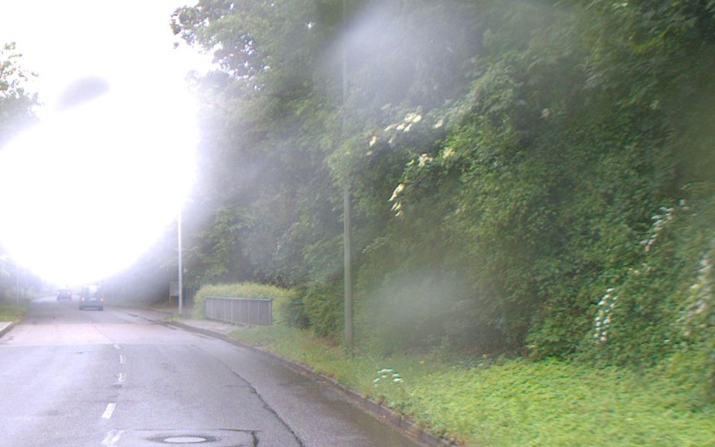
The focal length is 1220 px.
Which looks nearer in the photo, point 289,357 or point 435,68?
point 435,68

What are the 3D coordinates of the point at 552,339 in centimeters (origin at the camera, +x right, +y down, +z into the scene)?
(260, 148, 1647)

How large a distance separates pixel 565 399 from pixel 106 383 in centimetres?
936

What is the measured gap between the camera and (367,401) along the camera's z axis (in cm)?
1700

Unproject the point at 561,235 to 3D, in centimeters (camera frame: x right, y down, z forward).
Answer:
(280, 16, 1707)

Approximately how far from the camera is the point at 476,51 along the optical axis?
20.9m

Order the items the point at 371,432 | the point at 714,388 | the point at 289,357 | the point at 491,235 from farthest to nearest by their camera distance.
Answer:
1. the point at 289,357
2. the point at 491,235
3. the point at 371,432
4. the point at 714,388

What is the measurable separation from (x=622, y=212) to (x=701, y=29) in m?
2.53

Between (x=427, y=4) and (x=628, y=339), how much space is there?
6681 millimetres

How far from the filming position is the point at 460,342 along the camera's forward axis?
22.7 m

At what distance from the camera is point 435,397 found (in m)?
14.5

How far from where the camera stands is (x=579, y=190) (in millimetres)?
16721

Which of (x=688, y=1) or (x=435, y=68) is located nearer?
(x=688, y=1)

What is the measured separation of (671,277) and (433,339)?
616cm

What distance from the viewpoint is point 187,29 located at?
102ft

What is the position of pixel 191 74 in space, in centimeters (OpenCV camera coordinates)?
(-510, -436, 3748)

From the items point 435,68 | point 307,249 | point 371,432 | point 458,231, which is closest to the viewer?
point 371,432

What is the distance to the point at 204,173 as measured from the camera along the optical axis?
33682 millimetres

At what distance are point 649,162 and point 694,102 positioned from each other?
104cm

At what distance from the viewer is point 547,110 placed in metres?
17.9

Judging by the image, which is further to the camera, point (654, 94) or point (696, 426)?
point (654, 94)

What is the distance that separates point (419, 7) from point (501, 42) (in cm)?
167

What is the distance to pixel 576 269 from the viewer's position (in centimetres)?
1698
